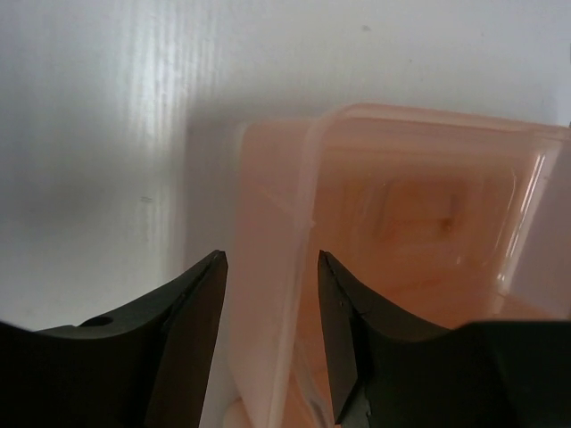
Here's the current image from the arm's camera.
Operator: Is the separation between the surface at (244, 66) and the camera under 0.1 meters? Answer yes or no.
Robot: No
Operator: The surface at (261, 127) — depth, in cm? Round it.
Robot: 22 centimeters
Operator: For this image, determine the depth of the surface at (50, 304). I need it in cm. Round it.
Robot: 20 centimeters
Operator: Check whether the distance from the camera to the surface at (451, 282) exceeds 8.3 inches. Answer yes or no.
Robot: Yes
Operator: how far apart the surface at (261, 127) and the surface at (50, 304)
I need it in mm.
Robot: 163 millimeters
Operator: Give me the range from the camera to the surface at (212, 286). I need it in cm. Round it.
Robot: 12 centimeters
